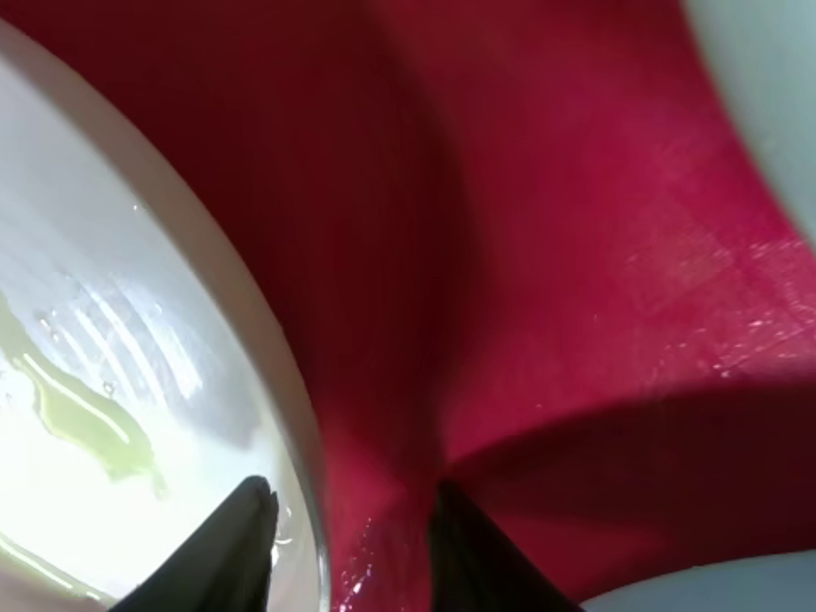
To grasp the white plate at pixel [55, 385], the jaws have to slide left.
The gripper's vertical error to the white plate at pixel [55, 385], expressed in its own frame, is 1.0 cm up.
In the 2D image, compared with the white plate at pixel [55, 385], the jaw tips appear lower.
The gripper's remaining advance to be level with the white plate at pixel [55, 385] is 2.2 cm.
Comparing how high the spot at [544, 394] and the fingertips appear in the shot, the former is higher.
